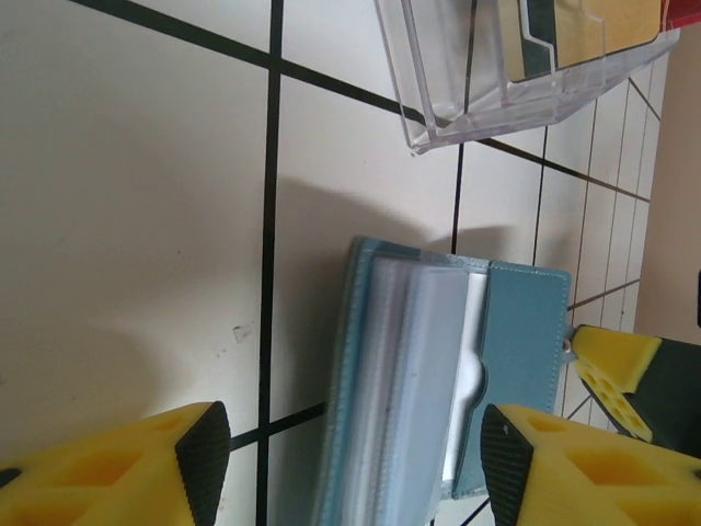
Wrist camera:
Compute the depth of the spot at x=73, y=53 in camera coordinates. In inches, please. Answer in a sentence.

The distance from the camera to the spot at x=73, y=53 is 3.1 inches.

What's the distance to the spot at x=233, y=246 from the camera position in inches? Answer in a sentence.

The spot at x=233, y=246 has a depth from the camera of 4.3 inches.

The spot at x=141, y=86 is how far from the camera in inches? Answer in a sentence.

The depth of the spot at x=141, y=86 is 3.5 inches.

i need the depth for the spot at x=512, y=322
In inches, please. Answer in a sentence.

The spot at x=512, y=322 appears at a camera distance of 7.3 inches.

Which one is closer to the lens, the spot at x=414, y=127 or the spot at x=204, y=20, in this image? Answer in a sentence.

In the depth comparison of the spot at x=414, y=127 and the spot at x=204, y=20, the closer one is the spot at x=204, y=20.

